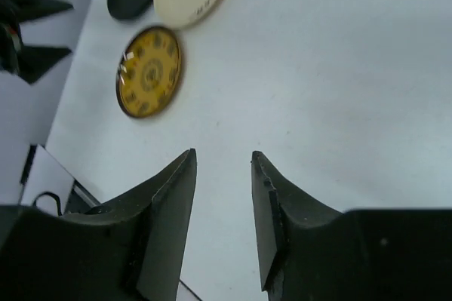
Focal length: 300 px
Check the distance from my fingertips to the patterned amber plate at column 150, row 64. Roughly is fine.
Approximately 37 centimetres.

